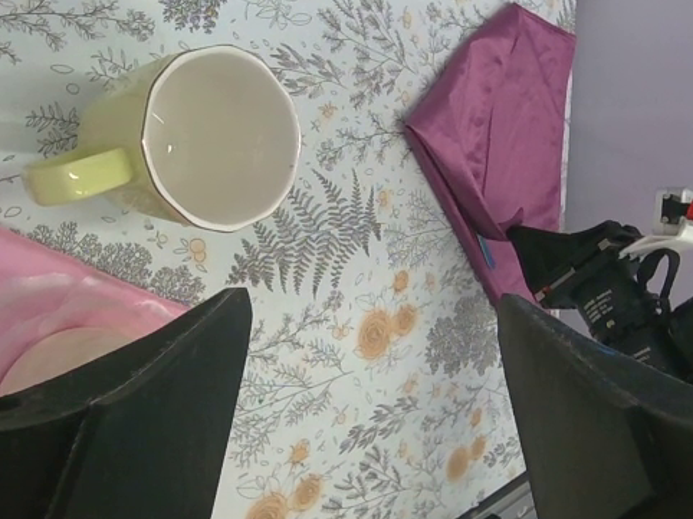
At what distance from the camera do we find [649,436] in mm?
66

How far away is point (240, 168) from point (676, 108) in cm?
62.4

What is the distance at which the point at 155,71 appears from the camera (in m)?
0.24

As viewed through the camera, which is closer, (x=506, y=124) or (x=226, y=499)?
(x=226, y=499)

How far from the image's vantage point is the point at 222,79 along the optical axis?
272 mm

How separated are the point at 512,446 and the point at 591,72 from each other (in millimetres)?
516

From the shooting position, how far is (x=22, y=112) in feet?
0.98

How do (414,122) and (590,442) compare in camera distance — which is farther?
(414,122)

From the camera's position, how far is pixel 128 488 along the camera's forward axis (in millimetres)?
82

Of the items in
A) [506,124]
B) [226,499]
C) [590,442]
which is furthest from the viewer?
[506,124]

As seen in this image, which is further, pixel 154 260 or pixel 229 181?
pixel 154 260

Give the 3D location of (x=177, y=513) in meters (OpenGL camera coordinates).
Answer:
(-0.030, -0.045, -0.102)

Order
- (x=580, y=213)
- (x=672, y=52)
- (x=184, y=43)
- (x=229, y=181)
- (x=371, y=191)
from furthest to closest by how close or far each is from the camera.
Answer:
(x=580, y=213)
(x=672, y=52)
(x=371, y=191)
(x=184, y=43)
(x=229, y=181)

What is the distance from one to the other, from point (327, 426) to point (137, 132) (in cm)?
31.9

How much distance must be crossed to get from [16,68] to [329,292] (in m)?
0.26

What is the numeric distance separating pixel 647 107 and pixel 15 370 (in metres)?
0.74

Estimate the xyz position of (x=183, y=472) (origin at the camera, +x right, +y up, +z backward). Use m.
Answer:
(-0.029, -0.038, -0.105)

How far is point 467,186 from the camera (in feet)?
1.75

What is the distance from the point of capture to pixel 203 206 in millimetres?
287

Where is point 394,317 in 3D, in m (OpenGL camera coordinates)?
(0.045, -0.053, -0.525)

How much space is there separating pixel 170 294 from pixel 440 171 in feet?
0.90

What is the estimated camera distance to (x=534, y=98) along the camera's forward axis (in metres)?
0.66

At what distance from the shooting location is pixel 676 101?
2.232 ft
